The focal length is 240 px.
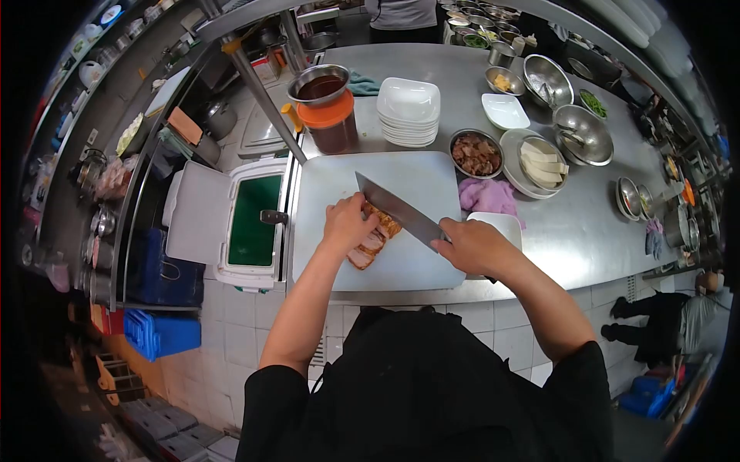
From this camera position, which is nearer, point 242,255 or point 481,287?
point 481,287

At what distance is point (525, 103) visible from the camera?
679 millimetres

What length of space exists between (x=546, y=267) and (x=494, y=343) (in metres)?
1.007

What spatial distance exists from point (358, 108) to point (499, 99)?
0.466 meters

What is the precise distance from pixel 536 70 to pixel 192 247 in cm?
147.0

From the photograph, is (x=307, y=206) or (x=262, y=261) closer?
(x=307, y=206)

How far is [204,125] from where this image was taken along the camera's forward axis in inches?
64.40

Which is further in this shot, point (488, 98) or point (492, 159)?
point (488, 98)

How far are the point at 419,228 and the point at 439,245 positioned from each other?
0.100 metres

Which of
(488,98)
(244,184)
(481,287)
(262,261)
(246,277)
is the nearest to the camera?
(481,287)

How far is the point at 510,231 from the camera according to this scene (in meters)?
0.502

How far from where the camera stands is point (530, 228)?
546 mm

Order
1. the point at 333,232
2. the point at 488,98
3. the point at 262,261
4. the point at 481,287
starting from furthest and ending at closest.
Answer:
the point at 262,261, the point at 488,98, the point at 481,287, the point at 333,232

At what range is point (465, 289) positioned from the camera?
512mm

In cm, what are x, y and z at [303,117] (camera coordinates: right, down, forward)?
(-18.8, -29.0, 51.7)

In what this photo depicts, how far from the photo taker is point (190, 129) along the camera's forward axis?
1211 mm

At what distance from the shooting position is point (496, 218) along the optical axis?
502 millimetres

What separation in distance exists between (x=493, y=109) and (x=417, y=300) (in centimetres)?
61.7

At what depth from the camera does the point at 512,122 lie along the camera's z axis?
604 millimetres

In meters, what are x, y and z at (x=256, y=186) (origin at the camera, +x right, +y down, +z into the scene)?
(-0.507, -0.194, 0.875)

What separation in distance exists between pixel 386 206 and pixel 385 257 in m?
0.111

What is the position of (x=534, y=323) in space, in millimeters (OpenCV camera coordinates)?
(225, 130, 271)

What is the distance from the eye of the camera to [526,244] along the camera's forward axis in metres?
0.546
